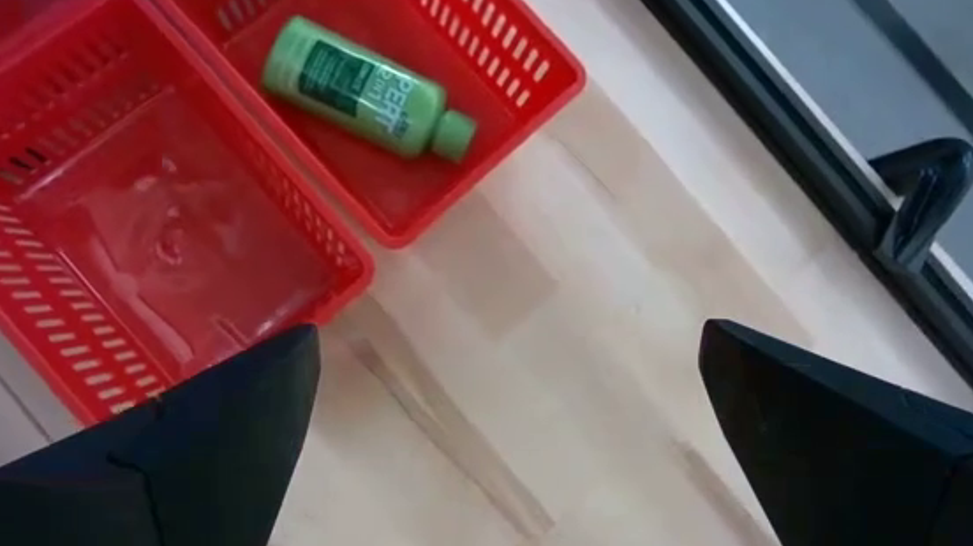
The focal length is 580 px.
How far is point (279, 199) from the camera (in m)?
0.26
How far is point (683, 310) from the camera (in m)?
0.29
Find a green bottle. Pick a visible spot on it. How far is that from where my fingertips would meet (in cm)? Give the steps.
Where the fingertips would meet: pixel (525, 355), depth ≈ 10.9 cm
Green bottle: pixel (325, 73), depth ≈ 25.3 cm
Forward = object depth − fingertip depth = 25.3 − 10.9 = 14.4 cm
Right of the fingertips ≈ -7.4 cm
Down from the fingertips ≈ -10.0 cm
Distance = √(forward² + right² + down²) = √(14.4² + (-7.4)² + (-10.0)²) = 19.0 cm
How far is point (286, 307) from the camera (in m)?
0.26
